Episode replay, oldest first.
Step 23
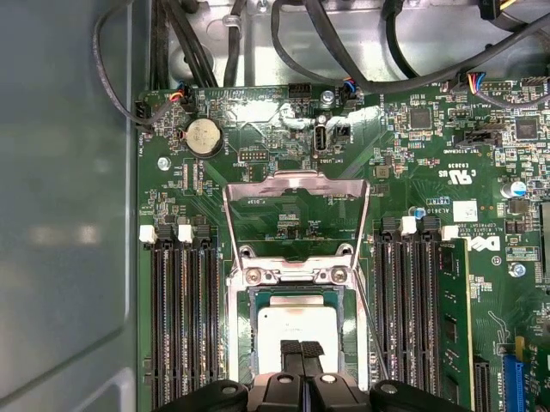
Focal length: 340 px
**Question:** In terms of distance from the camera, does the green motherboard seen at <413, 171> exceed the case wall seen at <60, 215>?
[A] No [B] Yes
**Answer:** [B]

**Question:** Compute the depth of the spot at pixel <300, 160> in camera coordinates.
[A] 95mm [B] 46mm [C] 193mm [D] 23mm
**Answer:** [C]

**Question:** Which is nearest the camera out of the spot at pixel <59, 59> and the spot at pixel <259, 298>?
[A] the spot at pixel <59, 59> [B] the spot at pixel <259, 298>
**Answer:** [A]

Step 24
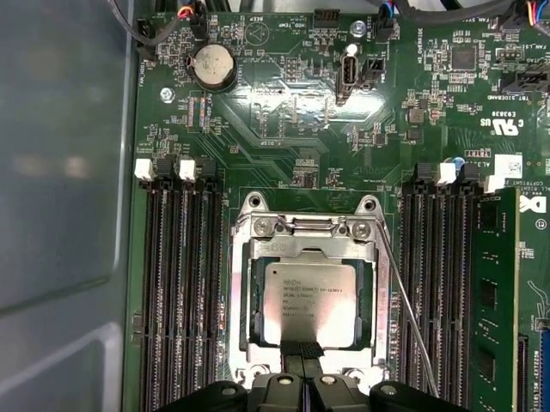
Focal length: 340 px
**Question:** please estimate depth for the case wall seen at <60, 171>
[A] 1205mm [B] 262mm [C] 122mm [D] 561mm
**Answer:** [C]

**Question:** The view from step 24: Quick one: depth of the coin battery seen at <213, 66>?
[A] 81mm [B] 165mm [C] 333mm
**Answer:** [B]

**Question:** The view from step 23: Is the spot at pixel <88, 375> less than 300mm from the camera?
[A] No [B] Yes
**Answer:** [B]

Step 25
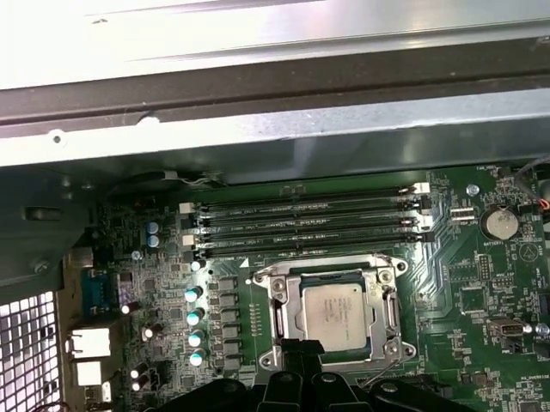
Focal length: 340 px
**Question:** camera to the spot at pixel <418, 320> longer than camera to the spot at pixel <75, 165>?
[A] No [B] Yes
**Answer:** [B]

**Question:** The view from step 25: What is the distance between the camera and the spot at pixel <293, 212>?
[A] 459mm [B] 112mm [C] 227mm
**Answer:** [C]

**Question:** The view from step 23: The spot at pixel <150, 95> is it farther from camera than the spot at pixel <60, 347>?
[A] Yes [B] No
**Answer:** [A]

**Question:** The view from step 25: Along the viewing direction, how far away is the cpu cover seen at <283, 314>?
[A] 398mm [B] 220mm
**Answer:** [B]

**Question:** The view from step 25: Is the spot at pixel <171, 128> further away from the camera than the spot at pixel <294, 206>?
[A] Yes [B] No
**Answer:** [B]

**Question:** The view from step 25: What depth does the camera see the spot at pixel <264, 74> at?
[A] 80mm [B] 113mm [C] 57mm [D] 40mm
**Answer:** [A]

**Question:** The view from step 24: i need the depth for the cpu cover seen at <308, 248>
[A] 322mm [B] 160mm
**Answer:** [B]

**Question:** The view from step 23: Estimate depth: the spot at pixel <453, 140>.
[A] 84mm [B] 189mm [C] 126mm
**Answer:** [B]

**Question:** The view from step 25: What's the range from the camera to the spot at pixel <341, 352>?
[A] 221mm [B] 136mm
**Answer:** [A]

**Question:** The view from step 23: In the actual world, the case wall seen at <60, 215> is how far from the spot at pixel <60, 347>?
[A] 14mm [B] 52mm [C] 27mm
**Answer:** [B]

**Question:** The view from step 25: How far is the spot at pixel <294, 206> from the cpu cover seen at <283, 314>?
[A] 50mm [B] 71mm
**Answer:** [B]

